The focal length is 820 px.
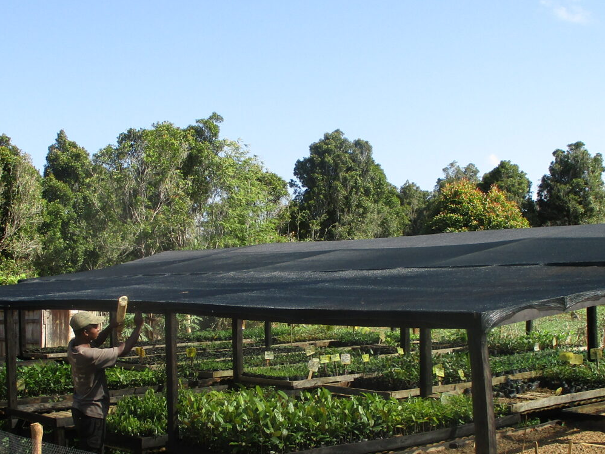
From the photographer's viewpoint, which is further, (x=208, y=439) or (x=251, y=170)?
(x=251, y=170)

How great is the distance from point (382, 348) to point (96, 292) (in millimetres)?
7383

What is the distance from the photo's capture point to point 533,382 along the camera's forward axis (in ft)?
37.0

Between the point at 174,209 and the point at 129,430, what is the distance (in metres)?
18.7

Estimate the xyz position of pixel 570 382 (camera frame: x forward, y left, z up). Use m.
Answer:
(11.06, -3.65, -2.12)

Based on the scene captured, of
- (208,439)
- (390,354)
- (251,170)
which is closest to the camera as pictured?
(208,439)

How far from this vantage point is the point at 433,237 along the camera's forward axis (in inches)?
578

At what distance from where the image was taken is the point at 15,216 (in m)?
26.9

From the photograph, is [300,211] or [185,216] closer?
[185,216]

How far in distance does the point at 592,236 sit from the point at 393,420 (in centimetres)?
468

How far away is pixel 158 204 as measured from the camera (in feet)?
87.3

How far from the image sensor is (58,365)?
11.7 metres

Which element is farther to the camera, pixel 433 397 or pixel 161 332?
pixel 161 332

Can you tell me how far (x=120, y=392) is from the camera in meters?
11.1

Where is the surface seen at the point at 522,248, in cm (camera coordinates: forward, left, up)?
(992, -264, -27)

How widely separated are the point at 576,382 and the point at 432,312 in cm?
668

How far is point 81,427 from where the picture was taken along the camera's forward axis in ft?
25.3

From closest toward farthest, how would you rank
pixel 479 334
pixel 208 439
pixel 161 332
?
pixel 479 334, pixel 208 439, pixel 161 332

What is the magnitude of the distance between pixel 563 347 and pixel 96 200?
53.4 ft

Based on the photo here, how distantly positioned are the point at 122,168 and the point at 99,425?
1977 cm

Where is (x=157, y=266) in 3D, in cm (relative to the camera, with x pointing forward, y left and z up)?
(1584, 282, -77)

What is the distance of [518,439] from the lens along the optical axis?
8.14 meters

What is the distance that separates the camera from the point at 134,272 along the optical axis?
49.4 ft
